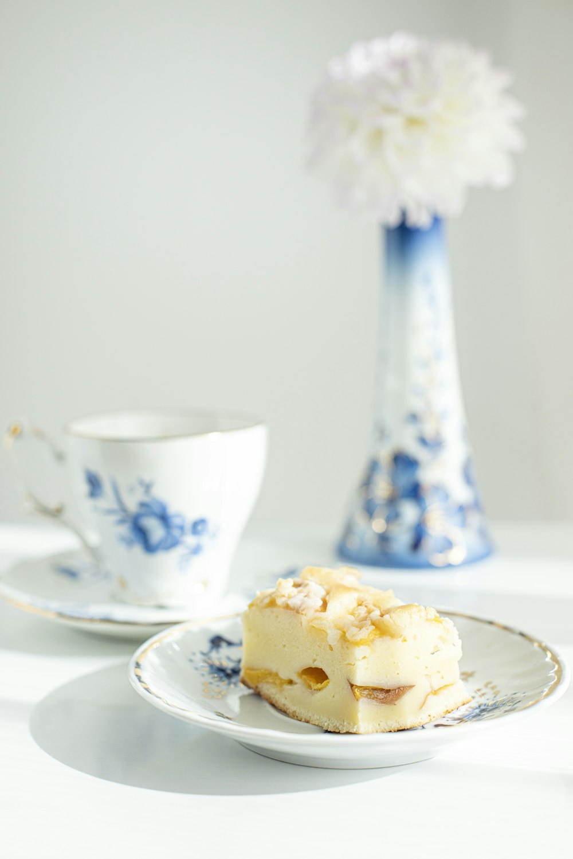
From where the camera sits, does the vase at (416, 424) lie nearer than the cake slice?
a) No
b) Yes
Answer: a
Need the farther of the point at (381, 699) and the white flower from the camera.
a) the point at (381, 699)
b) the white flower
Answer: b
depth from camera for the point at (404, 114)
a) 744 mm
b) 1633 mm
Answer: a
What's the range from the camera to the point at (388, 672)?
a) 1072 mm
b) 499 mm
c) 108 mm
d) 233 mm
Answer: b
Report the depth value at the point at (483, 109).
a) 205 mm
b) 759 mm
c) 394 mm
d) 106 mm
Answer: b
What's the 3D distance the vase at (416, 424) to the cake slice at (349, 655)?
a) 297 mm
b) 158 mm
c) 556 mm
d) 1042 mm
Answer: a
